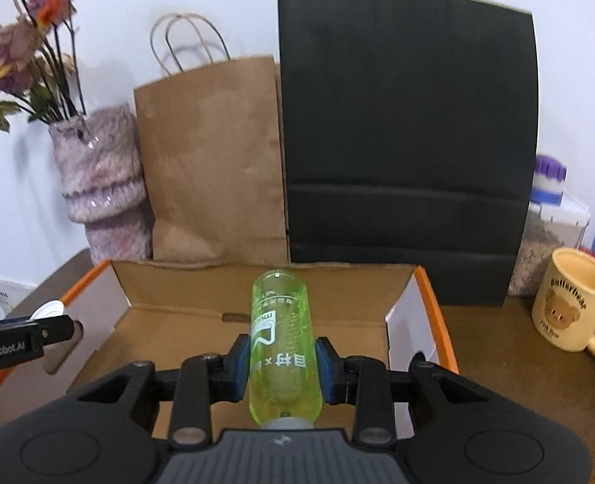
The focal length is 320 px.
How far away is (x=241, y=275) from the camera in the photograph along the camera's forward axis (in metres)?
0.30

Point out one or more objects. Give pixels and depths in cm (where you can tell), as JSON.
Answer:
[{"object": "translucent green bottle", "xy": [283, 344], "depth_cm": 12.2}, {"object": "cream bear mug", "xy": [579, 299]}]

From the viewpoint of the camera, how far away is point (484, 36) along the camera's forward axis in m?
0.20

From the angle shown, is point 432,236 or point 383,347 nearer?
point 383,347

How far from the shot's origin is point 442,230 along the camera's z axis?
294 millimetres

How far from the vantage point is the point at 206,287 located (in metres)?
0.31

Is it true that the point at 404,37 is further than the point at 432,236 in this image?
No

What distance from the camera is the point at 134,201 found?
39.1cm

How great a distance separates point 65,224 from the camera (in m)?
0.54

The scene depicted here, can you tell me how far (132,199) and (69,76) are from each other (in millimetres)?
269

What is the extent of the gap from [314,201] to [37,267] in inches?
30.96

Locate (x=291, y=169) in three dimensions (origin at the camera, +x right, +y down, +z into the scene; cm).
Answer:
(-0.6, -7.0, 30.1)

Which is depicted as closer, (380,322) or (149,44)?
(380,322)

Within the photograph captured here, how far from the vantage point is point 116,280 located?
31.9cm

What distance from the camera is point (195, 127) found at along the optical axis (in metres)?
0.35

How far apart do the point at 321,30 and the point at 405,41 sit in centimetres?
7.5

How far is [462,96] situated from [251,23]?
26.8cm

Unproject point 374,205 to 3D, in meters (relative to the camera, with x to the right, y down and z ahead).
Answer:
(0.074, -0.036, 0.300)
